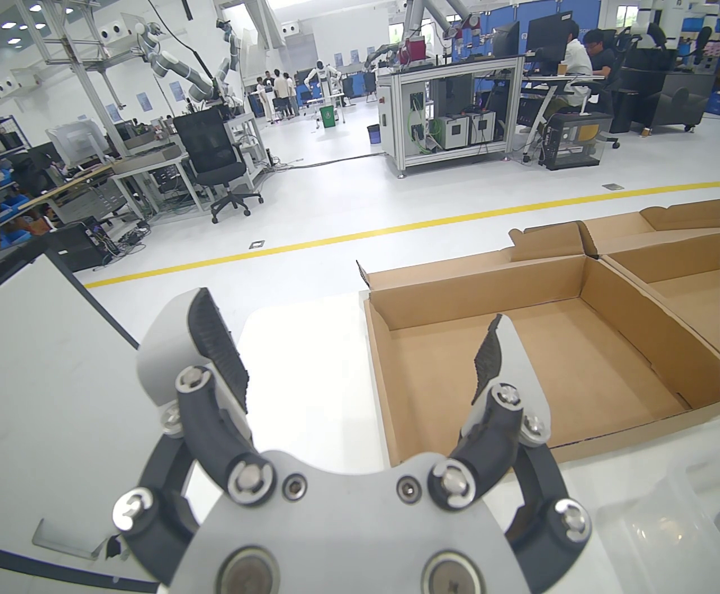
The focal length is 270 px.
What's the distance to the surface at <105, 462> from the camera position?

40 cm

Between the surface at <88, 405> and the surface at <280, 195>, which is further from where the shot was taken?

the surface at <280, 195>

Work out how far the surface at <441, 125> is from the camera's viewpoint.

275 cm

How far does the camera sit from the surface at <232, 233>?

258 cm

The surface at <96, 521> and the surface at <232, 233>: distance?

256 cm

Which is farther from the spot the photo was taken from, the surface at <96, 521> or the surface at <548, 89>?

the surface at <548, 89>

